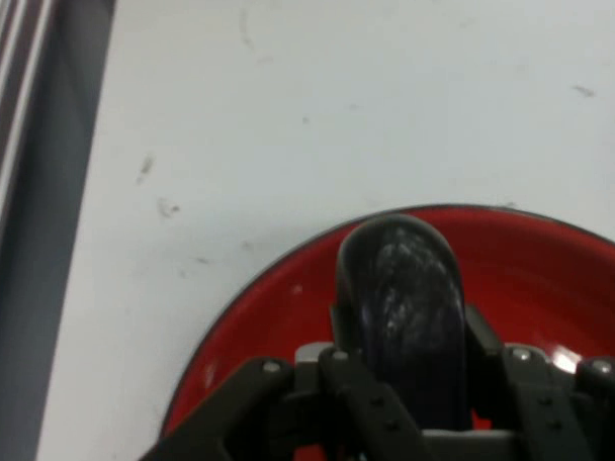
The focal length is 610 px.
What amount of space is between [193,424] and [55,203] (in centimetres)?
32.7

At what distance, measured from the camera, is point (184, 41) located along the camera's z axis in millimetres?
420

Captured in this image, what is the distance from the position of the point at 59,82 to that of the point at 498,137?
31.5 centimetres

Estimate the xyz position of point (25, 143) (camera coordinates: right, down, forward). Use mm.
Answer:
(-195, -61, 425)

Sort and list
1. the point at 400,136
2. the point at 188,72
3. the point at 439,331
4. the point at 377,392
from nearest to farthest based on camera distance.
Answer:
the point at 377,392 < the point at 439,331 < the point at 400,136 < the point at 188,72

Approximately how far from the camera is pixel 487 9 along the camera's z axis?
0.374 meters

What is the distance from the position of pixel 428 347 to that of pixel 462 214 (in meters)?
0.133

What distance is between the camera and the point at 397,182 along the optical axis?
33.2cm

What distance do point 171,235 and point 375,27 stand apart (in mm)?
182

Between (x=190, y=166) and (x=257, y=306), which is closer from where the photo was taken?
(x=257, y=306)

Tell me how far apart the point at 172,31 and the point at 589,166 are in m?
0.283

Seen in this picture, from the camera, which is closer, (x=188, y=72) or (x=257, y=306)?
(x=257, y=306)

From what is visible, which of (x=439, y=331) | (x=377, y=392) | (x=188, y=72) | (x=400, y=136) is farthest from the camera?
(x=188, y=72)

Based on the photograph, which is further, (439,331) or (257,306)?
(257,306)

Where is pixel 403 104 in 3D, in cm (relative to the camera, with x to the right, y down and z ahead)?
(5.5, -7.3, 35.5)

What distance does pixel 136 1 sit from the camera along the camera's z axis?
1.480 feet

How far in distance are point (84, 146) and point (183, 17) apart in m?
0.114

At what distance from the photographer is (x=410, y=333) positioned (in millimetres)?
152

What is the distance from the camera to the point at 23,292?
0.376 meters

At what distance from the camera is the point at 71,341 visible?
0.330 m

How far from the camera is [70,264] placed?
35.1cm

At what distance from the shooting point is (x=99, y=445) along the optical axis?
300 millimetres

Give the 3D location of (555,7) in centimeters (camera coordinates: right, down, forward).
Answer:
(14.6, -13.1, 36.3)
